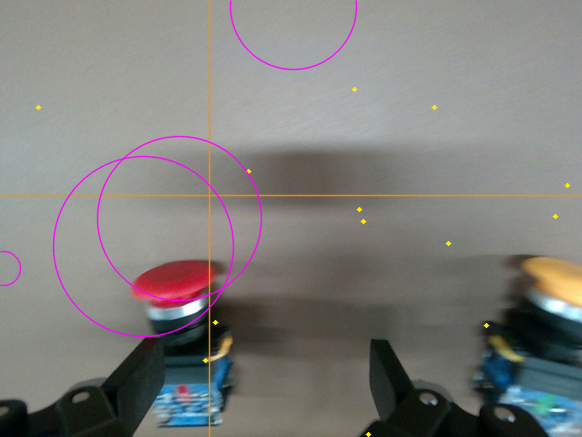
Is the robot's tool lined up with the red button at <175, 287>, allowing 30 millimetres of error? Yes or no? no
